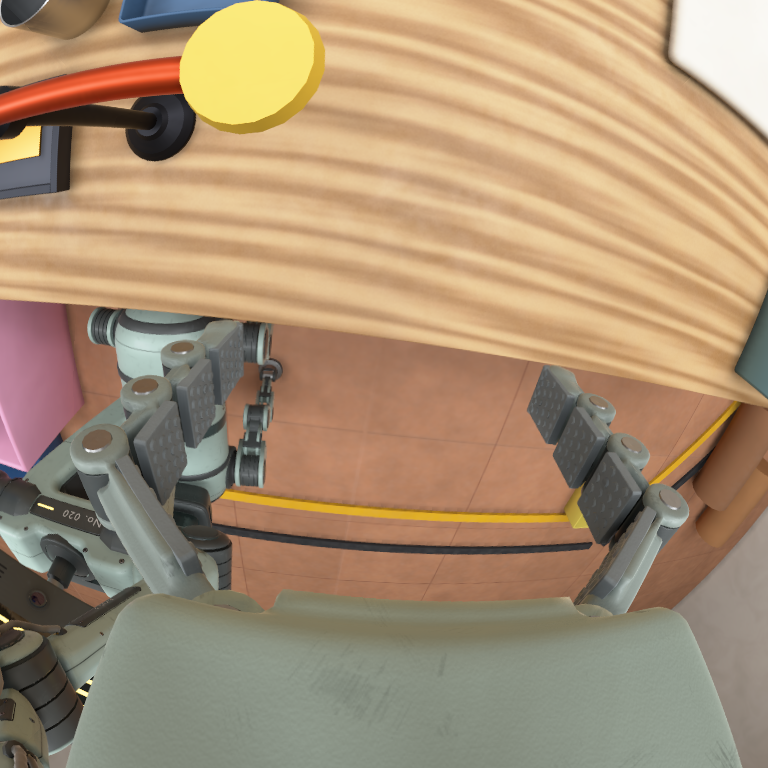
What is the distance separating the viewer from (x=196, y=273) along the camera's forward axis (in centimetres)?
50.4

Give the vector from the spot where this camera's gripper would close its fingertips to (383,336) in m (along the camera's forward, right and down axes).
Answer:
(0.422, -0.005, -0.063)

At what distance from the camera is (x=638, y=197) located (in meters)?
0.47

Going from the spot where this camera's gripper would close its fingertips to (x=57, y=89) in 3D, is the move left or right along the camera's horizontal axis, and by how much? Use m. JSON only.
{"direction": "left", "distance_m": 0.202}

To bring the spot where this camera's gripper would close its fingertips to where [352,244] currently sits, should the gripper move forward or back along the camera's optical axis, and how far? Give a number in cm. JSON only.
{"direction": "forward", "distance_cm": 35.1}

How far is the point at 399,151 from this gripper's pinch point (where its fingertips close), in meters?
0.41

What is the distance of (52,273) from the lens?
47.2 cm

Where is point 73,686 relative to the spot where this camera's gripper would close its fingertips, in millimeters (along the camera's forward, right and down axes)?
(22, -243, 239)

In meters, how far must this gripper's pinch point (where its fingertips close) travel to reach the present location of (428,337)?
0.43

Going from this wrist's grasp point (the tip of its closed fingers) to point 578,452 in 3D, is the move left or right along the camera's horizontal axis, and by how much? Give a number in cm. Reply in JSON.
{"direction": "right", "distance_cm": 5.9}

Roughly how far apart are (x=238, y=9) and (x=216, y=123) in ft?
0.20

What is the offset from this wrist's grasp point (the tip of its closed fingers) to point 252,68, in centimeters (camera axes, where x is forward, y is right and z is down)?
(-1.3, -6.5, -14.1)

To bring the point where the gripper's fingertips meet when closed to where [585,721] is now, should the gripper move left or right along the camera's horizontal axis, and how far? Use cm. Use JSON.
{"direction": "right", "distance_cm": 1.9}

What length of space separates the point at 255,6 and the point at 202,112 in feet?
0.20

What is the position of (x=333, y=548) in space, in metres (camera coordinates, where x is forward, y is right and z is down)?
(2.048, -0.279, 0.910)

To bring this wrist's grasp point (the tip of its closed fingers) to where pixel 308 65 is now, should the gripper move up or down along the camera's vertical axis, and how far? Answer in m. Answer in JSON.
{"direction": "up", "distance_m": 0.141}

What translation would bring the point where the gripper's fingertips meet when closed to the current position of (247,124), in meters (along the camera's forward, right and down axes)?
(0.003, -0.069, -0.118)

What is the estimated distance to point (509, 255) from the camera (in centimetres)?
51.6

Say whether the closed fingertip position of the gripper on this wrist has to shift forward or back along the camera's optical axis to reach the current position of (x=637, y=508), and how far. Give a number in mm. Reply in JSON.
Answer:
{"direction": "back", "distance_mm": 60}

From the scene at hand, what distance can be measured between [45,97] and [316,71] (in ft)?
0.59
